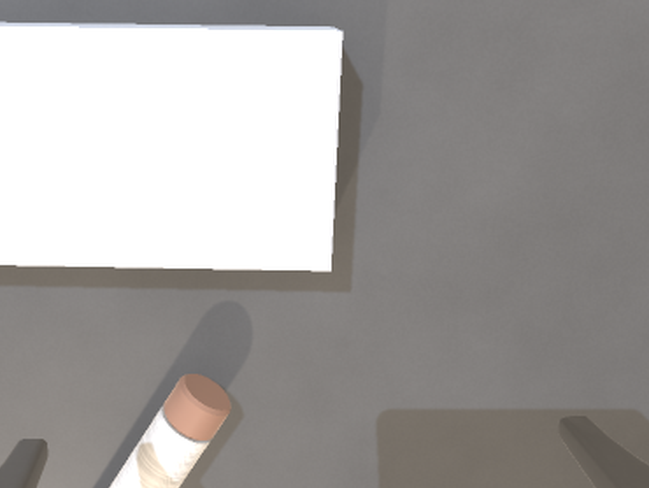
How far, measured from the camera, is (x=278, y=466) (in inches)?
8.33

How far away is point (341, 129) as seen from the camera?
0.182m

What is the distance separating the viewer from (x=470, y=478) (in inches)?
8.59

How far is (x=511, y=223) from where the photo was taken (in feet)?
0.636

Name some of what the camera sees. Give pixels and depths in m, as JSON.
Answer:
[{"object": "box", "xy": [57, 143], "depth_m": 0.154}]

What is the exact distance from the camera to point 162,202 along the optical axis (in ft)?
0.527

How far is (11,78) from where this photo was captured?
14.9cm
